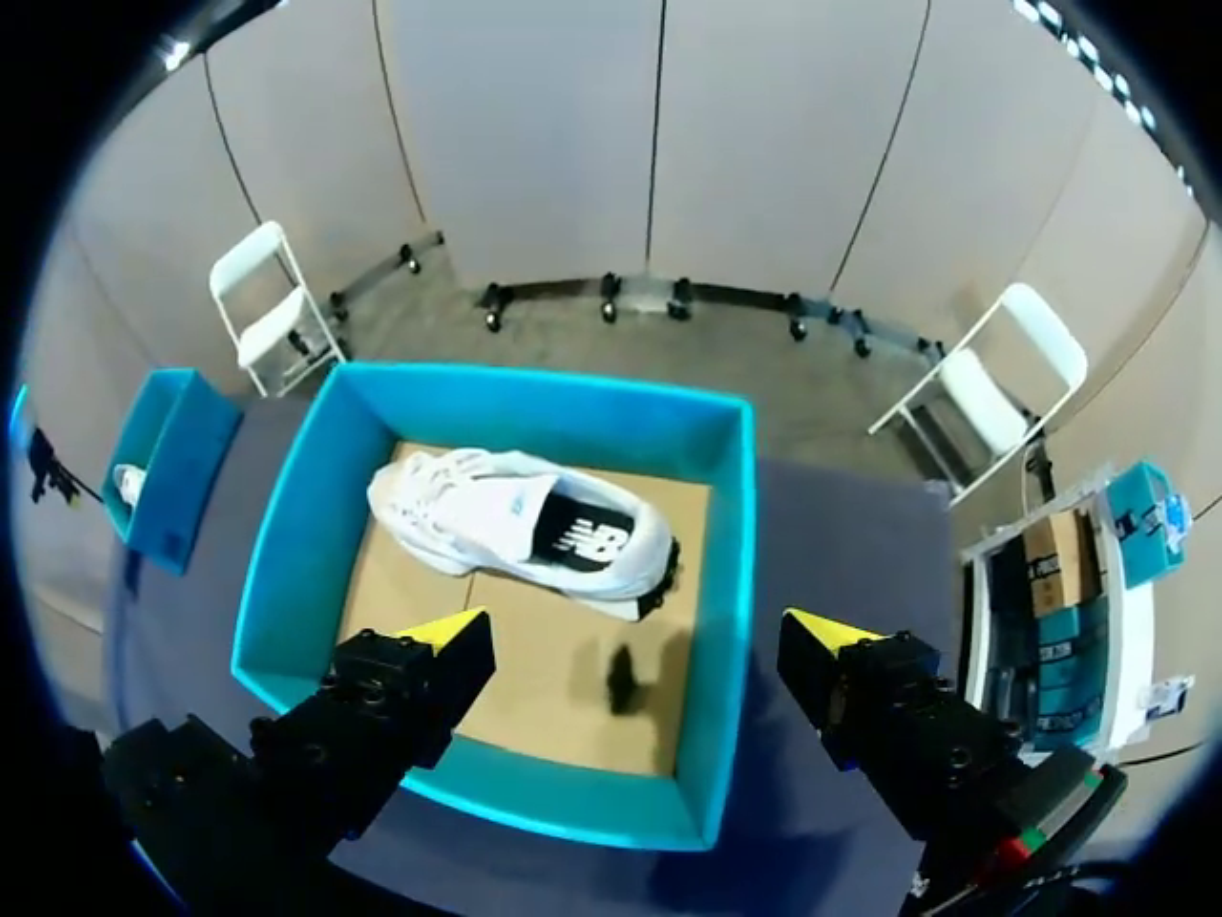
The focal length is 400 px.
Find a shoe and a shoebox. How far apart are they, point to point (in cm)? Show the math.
Shoe: pixel (499, 533), depth ≈ 26.2 cm
Shoebox: pixel (541, 759), depth ≈ 27.2 cm
Gap in the image plane ≈ 20.4 cm
Depth gap = 27.2 − 26.2 = 1.0 cm
Total distance = √(gap in the image plane² + depth gap²) = √(20.4² + 1.0²) = 20.4 cm
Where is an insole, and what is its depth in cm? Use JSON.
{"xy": [579, 535], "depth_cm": 32.7}
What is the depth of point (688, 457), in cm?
35.7
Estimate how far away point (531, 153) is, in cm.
102.1
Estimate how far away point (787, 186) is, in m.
1.12
